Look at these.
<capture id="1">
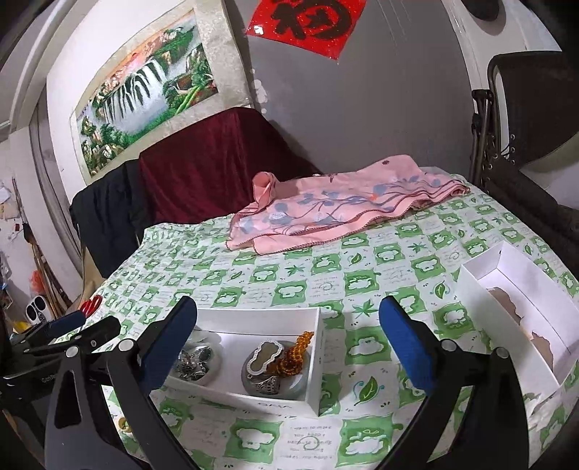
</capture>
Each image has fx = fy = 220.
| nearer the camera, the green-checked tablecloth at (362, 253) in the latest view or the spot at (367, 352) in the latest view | spot at (367, 352) in the latest view |
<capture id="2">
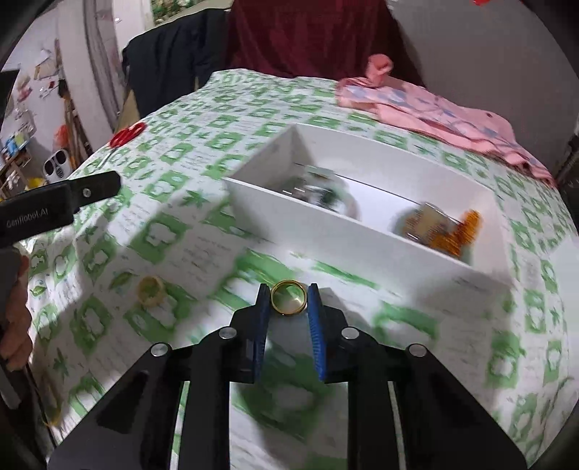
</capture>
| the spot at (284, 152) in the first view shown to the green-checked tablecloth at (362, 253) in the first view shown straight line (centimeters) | 48.0 |
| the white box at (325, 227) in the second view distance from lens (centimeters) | 11.5 |
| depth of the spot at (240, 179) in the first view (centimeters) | 56.1 |
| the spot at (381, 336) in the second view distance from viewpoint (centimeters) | 10.8 |
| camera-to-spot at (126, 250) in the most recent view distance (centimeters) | 15.0 |
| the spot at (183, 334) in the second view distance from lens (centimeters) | 11.1 |
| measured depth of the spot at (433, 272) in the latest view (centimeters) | 9.7 |
